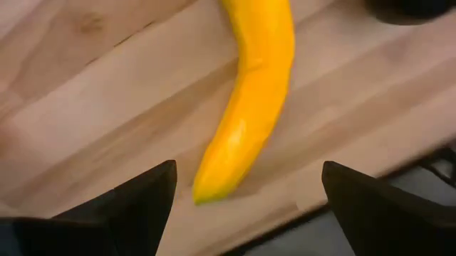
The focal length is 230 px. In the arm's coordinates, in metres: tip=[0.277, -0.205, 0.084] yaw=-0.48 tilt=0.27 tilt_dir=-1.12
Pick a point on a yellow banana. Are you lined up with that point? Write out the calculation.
Yellow banana: at (249, 99)
Spot straight below the gripper: (230, 126)
Error right in the picture ≈ 0.012 m
Error up in the picture ≈ 0.019 m
Picture right, in the arm's axes = (cos(yaw), sin(yaw)) = (cos(-0.48), sin(-0.48)) = (0.887, -0.462)
Picture up, in the arm's axes = (-sin(yaw), cos(yaw)) = (0.462, 0.887)
Move = error right × picture right + error up × picture up = 0.012 × (0.887, -0.462) + 0.019 × (0.462, 0.887) = (0.019, 0.011) m
New position = tip + move = (0.277, -0.205) + (0.019, 0.011) = (0.296, -0.194) m
Length of the move = √(0.019² + 0.011²) = 0.022 m
Lined up (within 0.02 m)? 0.022 ≥ 0.02, so no
